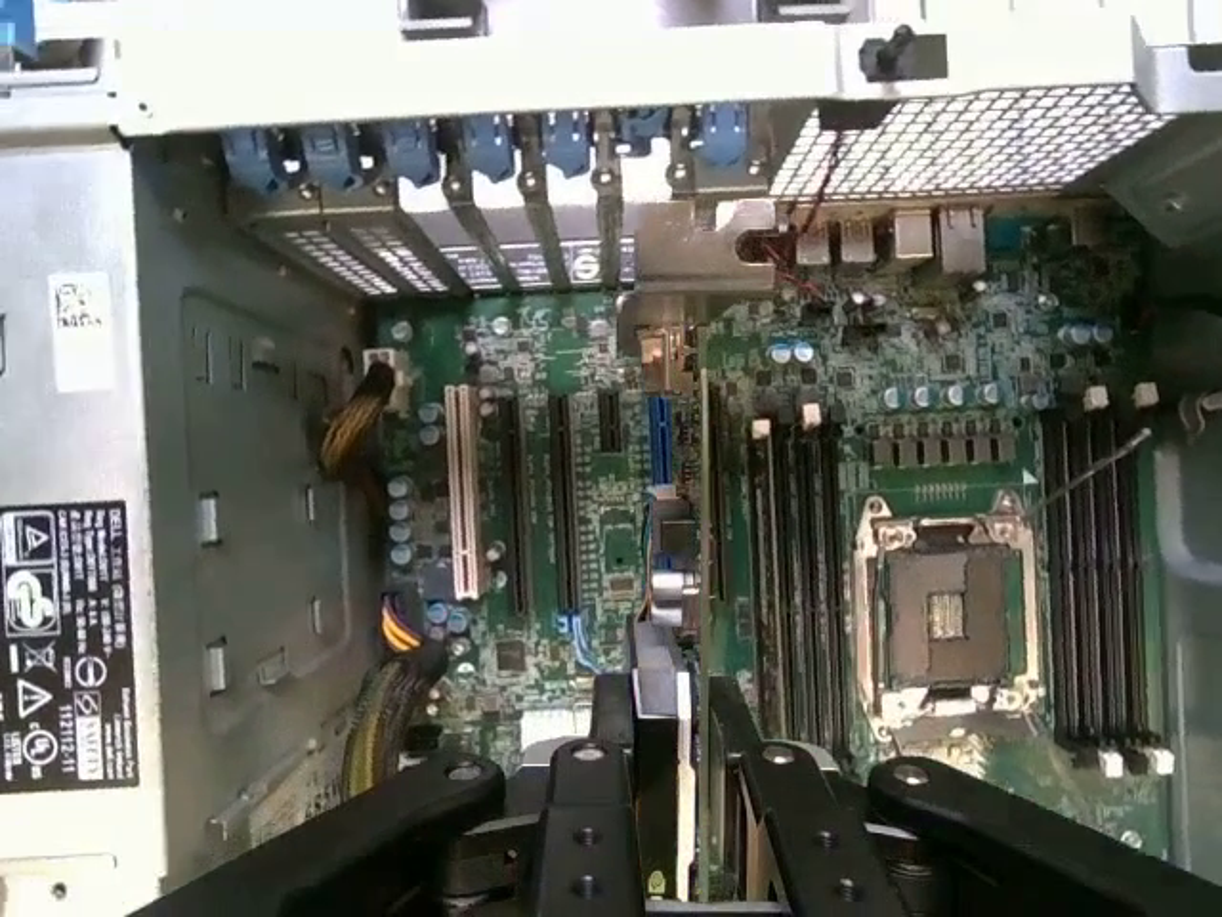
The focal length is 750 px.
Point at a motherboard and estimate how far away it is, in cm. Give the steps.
Location: (902, 453)
Edges: (388, 566), (1151, 530)
Apparent size = sqrt((1151 - 388)**2 + (566 - 530)**2) = 764 px
Physical size ~ 31.8 cm
Depth = focal length * physical size / apparent size = 750 * 31.8 / 764 = 31.2 cm
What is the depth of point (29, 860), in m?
0.167
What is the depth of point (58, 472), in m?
0.167
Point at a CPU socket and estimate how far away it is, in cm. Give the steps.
Location: (944, 587)
Edges: (940, 518), (953, 722)
Apparent size = sqrt((953 - 940)**2 + (722 - 518)**2) = 204 px
Physical size ~ 8.3 cm
Depth = focal length * physical size / apparent size = 750 * 8.3 / 204 = 30.5 cm
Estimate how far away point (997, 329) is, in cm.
31.2
